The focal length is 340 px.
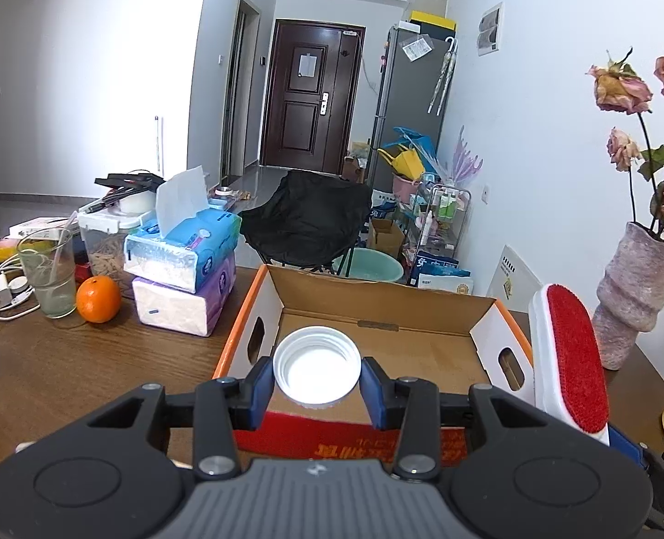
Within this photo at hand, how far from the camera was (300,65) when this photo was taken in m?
3.924

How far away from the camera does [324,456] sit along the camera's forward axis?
0.863 feet

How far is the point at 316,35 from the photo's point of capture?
3.712m

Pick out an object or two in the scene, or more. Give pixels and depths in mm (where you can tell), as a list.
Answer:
- table [45, 370]: 280 mm
- glass [47, 276]

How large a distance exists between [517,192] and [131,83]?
2774 mm

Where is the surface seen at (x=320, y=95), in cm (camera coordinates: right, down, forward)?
(-13.7, -229.0, 411.2)

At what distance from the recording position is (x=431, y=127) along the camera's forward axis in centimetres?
266.7

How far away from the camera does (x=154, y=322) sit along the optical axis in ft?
1.265

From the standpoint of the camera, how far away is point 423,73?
244.8 centimetres

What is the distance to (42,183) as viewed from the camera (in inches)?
98.08

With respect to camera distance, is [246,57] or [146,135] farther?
[246,57]

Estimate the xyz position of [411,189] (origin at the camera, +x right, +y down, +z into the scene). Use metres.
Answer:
(0.579, -0.580, 2.404)

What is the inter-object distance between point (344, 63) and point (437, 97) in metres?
1.972

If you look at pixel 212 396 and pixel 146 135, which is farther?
pixel 146 135

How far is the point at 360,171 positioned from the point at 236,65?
1858mm

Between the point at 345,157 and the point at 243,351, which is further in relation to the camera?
the point at 345,157

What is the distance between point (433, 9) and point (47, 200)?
14.331ft

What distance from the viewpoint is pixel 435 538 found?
0.127ft
